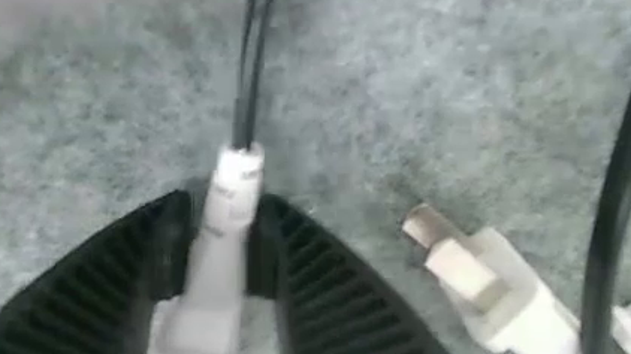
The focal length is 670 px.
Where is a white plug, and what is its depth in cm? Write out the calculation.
Pixel: (507, 308)
Endpoints: (470, 334), (537, 275)
Apparent span = √((537 − 470)² + (334 − 275)²) = 89 px
Physical span ≈ 1.7 cm
Depth = focal length × physical span / apparent span = 670 × 1.7 / 89 = 12.8 cm
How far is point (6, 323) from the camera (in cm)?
8.9
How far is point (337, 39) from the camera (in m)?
0.11
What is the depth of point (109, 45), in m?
0.11
